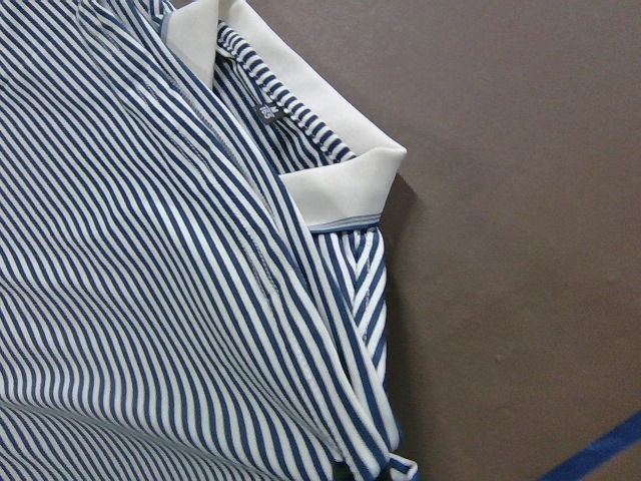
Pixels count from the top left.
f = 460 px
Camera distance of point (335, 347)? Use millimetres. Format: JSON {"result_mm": 222}
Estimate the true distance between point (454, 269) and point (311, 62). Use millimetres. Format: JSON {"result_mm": 148}
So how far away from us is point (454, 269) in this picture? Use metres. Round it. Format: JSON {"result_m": 0.24}
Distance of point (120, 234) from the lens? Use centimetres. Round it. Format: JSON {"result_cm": 26}
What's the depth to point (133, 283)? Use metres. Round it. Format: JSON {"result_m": 0.26}
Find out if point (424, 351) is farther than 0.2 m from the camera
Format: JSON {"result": true}
